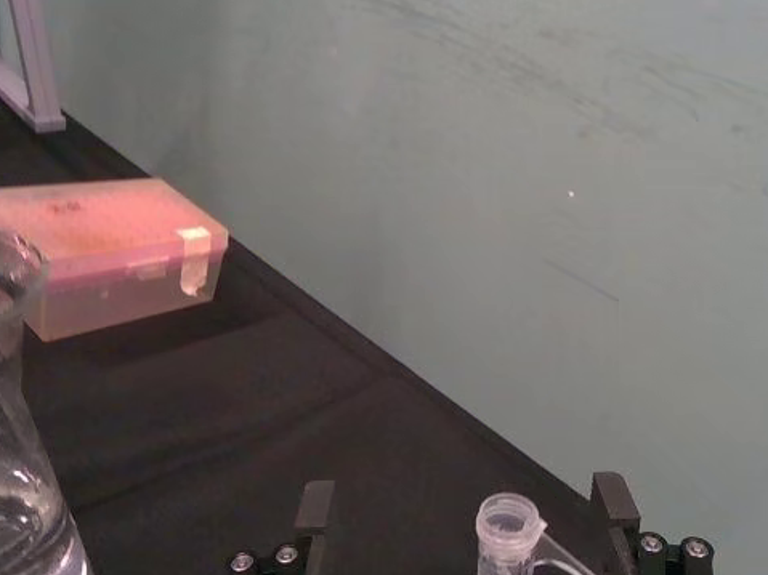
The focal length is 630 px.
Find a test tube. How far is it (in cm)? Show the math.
Position in the image: (509, 524)
Endpoints: (478, 558), (534, 558)
Size in the image = 534 - 478 = 56 px
Real size ≈ 1.6 cm
Depth = focal length × real size / size in the image = 630 × 1.6 / 56 = 18.0 cm
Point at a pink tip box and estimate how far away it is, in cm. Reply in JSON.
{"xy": [130, 250], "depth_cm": 36.3}
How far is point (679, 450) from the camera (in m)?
0.711
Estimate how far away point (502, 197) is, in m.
0.761
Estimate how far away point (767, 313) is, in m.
0.623
